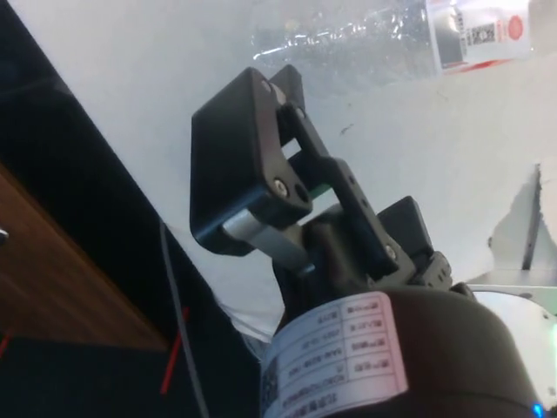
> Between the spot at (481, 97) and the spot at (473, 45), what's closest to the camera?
the spot at (473, 45)
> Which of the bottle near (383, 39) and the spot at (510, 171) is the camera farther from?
the spot at (510, 171)
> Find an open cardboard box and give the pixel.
no open cardboard box in this image
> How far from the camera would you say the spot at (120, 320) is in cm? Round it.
about 94 cm
